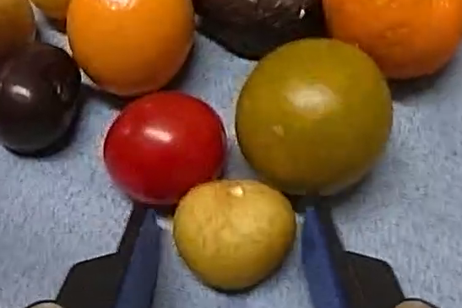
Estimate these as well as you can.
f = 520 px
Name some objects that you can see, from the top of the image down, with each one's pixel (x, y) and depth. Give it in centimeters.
1. green round fruit: [314, 116]; 11.1 cm
2. red cherry tomato: [161, 146]; 12.0 cm
3. pale yellow fruit: [232, 235]; 10.6 cm

